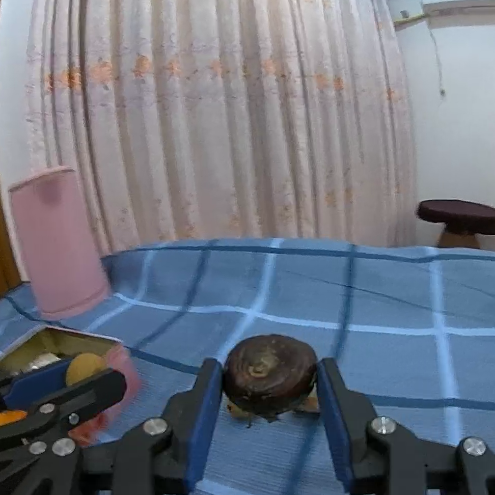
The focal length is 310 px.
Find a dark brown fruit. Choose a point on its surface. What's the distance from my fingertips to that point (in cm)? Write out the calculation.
Where the fingertips would meet: pixel (269, 375), depth ≈ 12.9 cm
Dark brown fruit: pixel (269, 376), depth ≈ 11.2 cm
Forward = object depth - fingertip depth = 11.2 - 12.9 = -1.7 cm
Right of the fingertips ≈ 0.0 cm
Down from the fingertips ≈ -0.4 cm
Distance = √(forward² + right² + down²) = √((-1.7)² + 0.0² + (-0.4)²) = 1.7 cm
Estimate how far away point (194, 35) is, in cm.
97.5
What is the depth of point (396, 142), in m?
1.969
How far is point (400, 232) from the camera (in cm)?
225.6
